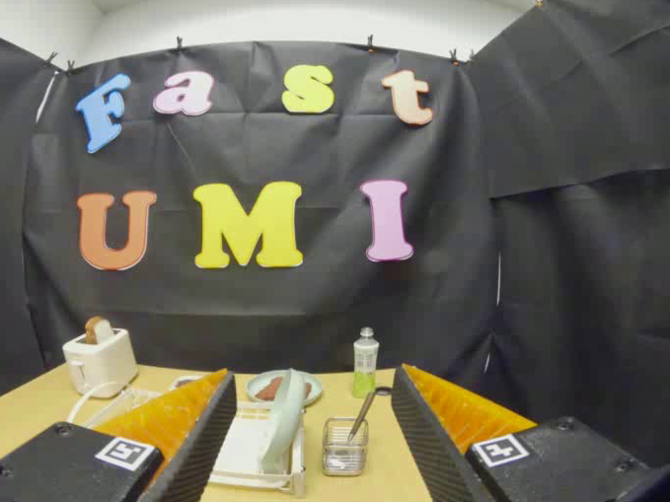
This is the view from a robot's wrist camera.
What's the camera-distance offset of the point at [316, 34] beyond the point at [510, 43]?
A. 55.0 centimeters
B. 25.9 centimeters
B
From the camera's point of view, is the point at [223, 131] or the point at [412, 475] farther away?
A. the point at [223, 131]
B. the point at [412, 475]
A
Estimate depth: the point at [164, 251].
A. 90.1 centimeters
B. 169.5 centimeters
A
